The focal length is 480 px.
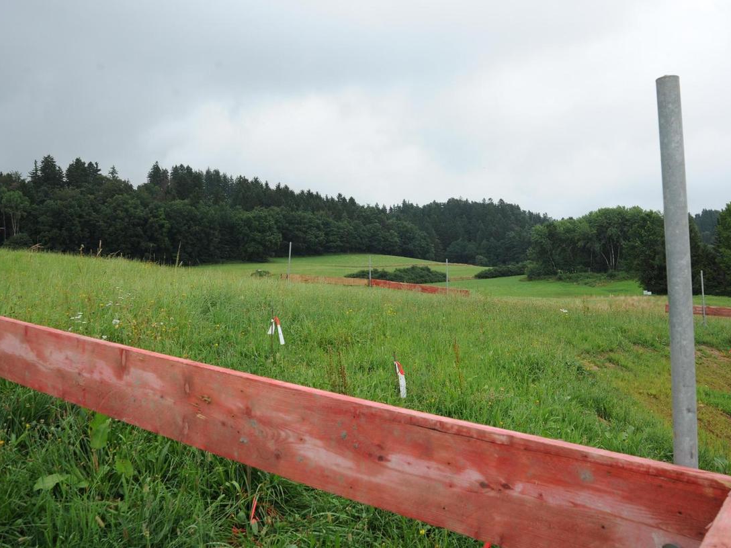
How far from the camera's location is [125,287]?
296 inches

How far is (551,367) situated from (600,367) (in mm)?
2090

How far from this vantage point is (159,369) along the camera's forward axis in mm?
2126

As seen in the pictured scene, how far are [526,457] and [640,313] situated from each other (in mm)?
14860

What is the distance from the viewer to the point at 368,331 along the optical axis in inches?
273

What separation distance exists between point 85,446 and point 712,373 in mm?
10933

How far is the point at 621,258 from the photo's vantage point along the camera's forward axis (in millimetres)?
55686

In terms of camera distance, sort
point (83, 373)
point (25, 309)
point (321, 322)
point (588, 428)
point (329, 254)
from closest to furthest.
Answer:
1. point (83, 373)
2. point (588, 428)
3. point (25, 309)
4. point (321, 322)
5. point (329, 254)

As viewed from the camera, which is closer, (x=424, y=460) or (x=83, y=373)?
(x=424, y=460)

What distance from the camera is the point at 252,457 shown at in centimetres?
187

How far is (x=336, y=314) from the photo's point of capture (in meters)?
7.62

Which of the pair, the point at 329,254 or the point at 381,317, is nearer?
the point at 381,317

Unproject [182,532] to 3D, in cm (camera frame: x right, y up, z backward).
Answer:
(-87, -123, -229)

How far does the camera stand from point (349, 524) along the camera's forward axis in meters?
2.62

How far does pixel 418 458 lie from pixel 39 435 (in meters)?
2.73

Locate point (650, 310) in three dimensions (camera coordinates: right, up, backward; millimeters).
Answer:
(8964, -1156, -15273)

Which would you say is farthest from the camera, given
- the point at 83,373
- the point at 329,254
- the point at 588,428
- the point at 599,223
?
the point at 599,223

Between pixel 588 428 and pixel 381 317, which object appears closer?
pixel 588 428

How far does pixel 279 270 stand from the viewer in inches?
887

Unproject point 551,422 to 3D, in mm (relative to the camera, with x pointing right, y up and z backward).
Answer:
(1631, -1309, -4255)

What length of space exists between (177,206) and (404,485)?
26494 mm

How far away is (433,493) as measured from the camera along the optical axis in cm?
147

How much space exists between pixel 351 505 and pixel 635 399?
17.0ft
